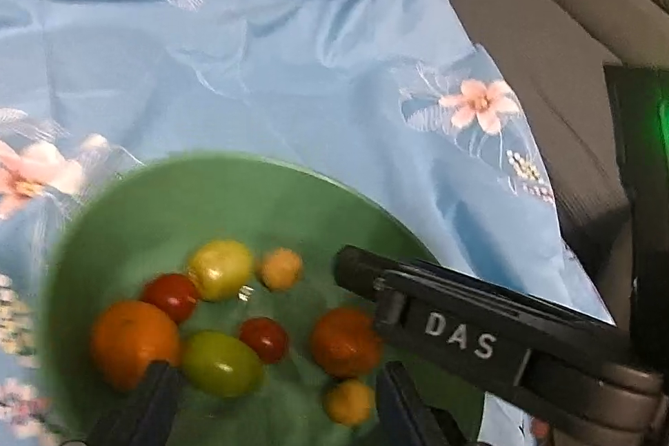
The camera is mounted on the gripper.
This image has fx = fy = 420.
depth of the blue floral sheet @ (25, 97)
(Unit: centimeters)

Somewhere near 30.2 cm.

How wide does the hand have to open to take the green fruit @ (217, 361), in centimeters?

4.1 cm wide.

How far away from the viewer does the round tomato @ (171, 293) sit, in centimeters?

It's roughly 22.0 cm from the lens.

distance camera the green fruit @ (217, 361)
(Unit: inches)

I'd estimate 7.9 in.

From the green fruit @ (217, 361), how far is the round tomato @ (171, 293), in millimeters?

Roughly 47 mm in a straight line.

